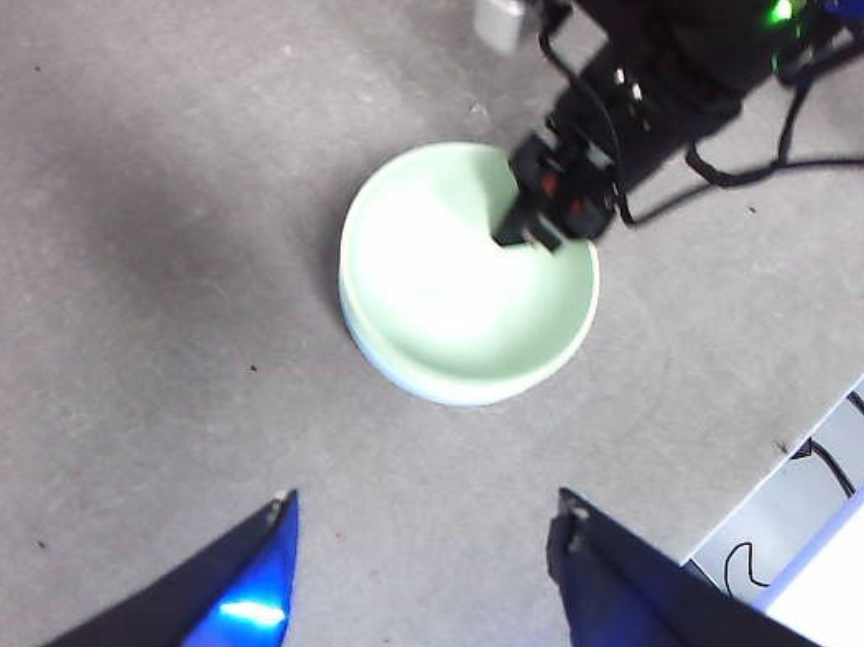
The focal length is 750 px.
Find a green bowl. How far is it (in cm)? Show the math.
Pixel: (468, 321)
Opposite edges: (367, 183), (549, 376)
Size in the image = √((549 − 367)² + (376 − 183)²) = 265 px
Real size ≈ 14.6 cm
Depth = focal length × real size / size in the image = 750 × 14.6 / 265 = 41.3 cm
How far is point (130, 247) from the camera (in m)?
0.457
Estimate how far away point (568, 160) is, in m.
0.374
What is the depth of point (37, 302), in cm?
44.2
